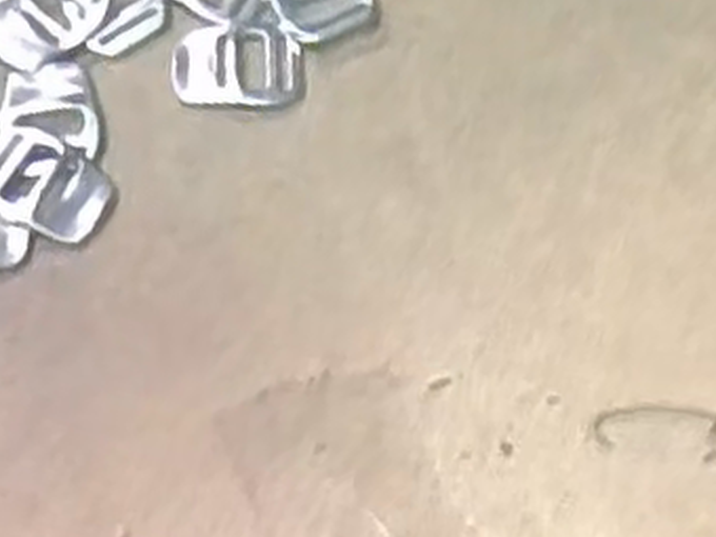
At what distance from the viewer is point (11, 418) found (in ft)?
1.20

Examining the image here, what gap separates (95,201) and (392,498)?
0.12 metres

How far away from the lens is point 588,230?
0.40 m

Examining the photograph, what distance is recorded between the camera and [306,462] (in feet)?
1.19

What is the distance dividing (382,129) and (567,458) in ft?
0.36

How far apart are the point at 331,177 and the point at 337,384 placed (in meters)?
0.07

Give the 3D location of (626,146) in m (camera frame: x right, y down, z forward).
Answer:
(0.077, -0.035, 0.408)

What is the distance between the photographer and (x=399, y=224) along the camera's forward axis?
0.40 meters

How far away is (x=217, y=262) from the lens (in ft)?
1.27

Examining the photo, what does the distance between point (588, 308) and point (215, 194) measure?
0.11 m

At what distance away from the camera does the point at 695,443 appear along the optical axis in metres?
0.37

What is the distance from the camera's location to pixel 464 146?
16.04 inches

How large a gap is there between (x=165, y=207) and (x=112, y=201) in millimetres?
15

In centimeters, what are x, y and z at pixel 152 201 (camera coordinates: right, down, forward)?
(-5.9, -1.9, 39.6)

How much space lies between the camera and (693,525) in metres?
0.36

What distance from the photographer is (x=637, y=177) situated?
0.40 metres

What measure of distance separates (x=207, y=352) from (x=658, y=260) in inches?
5.03

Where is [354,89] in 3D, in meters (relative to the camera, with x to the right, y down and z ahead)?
(-0.001, -0.054, 0.416)
